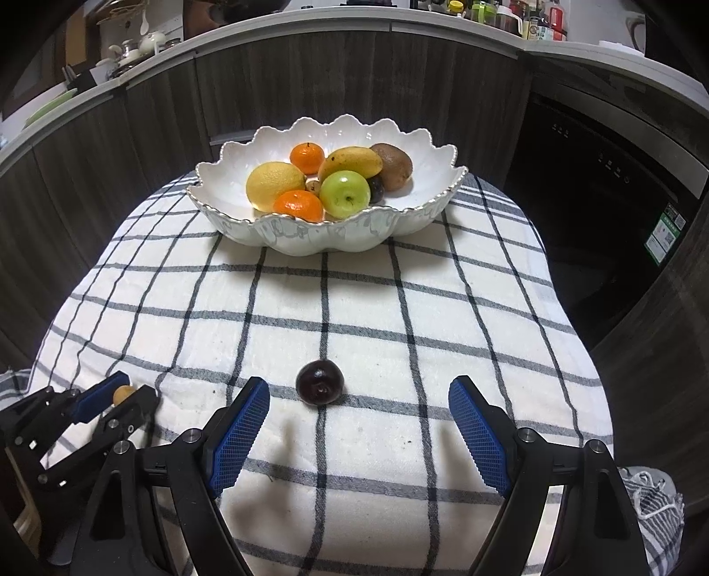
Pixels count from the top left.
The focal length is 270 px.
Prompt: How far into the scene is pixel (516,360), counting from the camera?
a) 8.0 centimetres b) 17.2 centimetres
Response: b

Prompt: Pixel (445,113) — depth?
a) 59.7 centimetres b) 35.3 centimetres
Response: a

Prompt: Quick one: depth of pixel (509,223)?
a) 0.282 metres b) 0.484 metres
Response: a

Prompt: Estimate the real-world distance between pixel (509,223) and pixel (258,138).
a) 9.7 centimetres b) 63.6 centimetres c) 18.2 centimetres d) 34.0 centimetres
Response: d

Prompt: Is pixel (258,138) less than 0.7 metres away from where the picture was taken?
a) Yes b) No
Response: a

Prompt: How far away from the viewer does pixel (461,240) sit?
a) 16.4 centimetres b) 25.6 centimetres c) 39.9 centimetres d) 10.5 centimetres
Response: b

